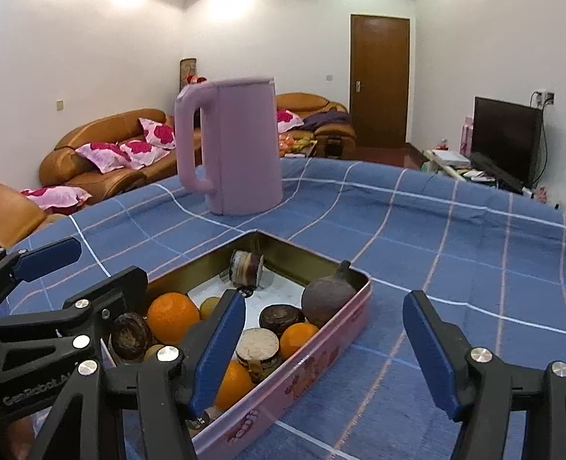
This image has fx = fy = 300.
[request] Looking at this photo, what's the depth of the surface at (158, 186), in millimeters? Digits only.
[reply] 528
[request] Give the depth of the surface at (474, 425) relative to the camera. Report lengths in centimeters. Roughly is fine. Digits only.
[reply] 5
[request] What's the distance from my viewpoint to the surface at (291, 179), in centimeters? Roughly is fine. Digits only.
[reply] 54
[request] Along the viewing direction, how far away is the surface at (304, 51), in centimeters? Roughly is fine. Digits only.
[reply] 369
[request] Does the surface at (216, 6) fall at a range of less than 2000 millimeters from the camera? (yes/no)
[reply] no
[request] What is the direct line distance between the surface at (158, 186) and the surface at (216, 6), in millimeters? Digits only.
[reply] 4540
